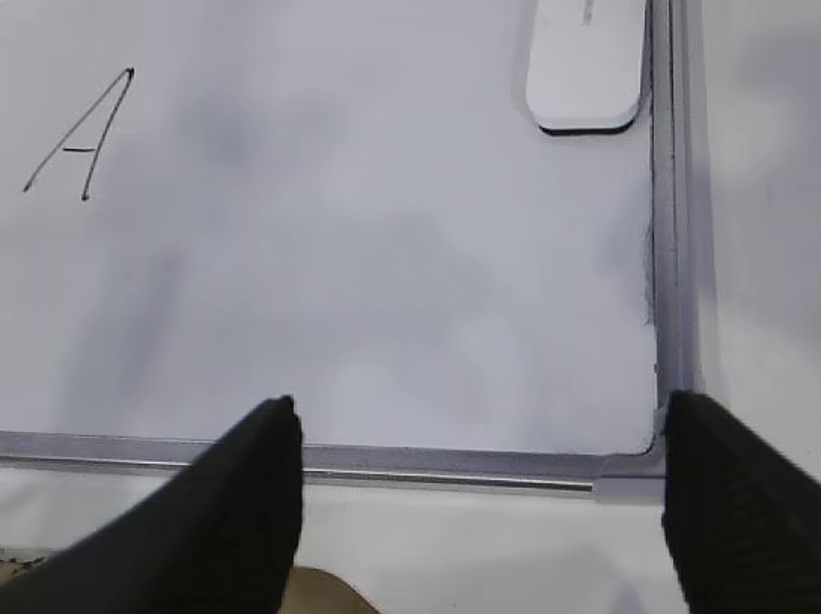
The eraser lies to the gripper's right.
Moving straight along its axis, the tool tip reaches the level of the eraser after 32.0 centimeters.
